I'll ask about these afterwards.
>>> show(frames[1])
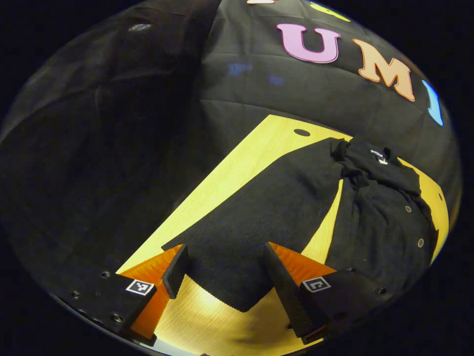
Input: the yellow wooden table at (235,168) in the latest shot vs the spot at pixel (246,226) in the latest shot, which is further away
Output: the yellow wooden table at (235,168) in the latest shot
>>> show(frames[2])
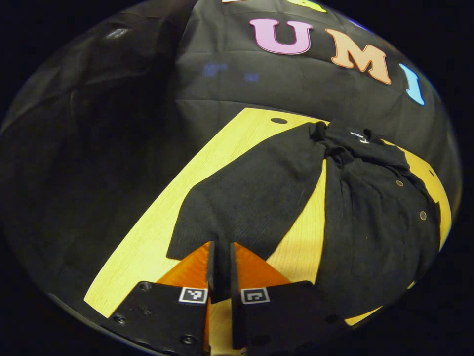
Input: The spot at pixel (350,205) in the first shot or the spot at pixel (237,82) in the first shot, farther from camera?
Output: the spot at pixel (237,82) in the first shot
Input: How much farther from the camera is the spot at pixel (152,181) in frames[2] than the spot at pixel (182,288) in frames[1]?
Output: 50.0 cm
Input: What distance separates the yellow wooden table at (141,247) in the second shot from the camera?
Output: approx. 11.0 cm
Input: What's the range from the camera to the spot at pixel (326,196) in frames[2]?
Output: approx. 17.4 cm
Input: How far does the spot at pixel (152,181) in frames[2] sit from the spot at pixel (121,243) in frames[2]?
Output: approx. 55.8 cm
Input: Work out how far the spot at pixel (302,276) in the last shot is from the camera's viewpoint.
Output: approx. 9.8 cm
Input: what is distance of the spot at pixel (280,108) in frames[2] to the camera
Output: approx. 64.1 cm
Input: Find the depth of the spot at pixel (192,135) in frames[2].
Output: approx. 83.9 cm
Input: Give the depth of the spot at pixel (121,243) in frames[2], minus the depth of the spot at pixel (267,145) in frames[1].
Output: -22.0 cm
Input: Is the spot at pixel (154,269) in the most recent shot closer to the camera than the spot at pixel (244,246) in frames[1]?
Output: yes
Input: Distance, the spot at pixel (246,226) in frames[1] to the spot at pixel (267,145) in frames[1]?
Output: approx. 22.0 cm
